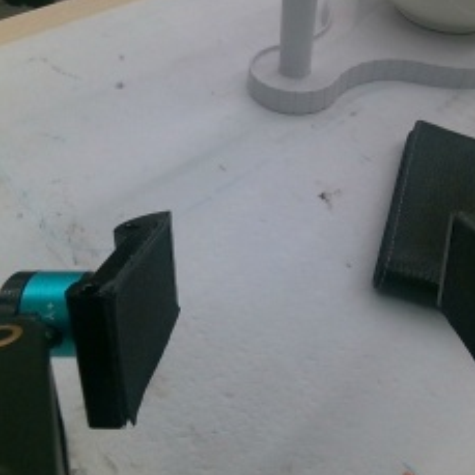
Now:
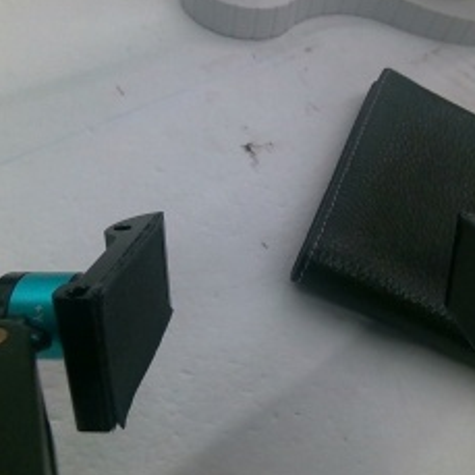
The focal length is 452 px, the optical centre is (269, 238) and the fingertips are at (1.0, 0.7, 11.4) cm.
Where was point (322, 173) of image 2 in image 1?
[382, 207]
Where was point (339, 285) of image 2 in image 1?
[410, 286]
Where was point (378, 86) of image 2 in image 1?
[414, 134]
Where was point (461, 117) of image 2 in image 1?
out of view
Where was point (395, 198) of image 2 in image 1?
[441, 217]
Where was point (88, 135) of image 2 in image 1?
[208, 203]
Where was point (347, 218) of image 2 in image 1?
[408, 237]
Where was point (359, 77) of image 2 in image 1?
[398, 129]
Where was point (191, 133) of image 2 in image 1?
[279, 191]
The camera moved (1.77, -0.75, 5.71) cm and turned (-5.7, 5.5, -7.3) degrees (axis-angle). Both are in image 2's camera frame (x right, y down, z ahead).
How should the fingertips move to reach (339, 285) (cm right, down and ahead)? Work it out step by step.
In image 1: (410, 286)
Lens distortion: small
With the camera's turn undone = (410, 286) rotated by (5.7, -5.5, 7.3) degrees = (359, 255)
Parallax in y = 255 - 285 = -30 px
Pixels from centre = 255 - 238 = 17 px
Depth = (focal length · move down - pixels from centre · move ahead) / parallax = (452 · (-0.75) - 17 · 5.71) / (-30) = (-339 - 97.07) / (-30) = -436.07 / (-30) = 14.5 cm
Right of the camera = (x - centre x) · depth / focal length = (339 - 269) · 14.5 / 452 = 2.2 cm
Down from the camera = (y - centre y) · depth / focal length = (285 - 238) · 14.5 / 452 = 1.5 cm
From the fingertips = (right, down, depth) - fingertips = (2.2, 1.5, 14.5) - (1.0, 0.7, 11.4) = (1.2, 0.8, 3.1) cm
If I closed now, would that point be between the fingertips? no
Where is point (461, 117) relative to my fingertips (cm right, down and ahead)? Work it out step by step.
In image 1: out of view, so can't triangulate
Depth ≈ 19.2 cm
Right of the camera = (x - centre x) · depth / focal length = (461 - 269) · 19.2 / 452 = 8.2 cm
Down from the camera = (y - centre y) · depth / focal length = (117 - 238) · 19.2 / 452 = -5.1 cm
From the fingertips = (right, down, depth) - fingertips = (8.2, -5.1, 19.2) - (1.0, 0.7, 11.4) = (7.2, -5.8, 7.8) cm
If I closed now, would that point be between the fingertips? no
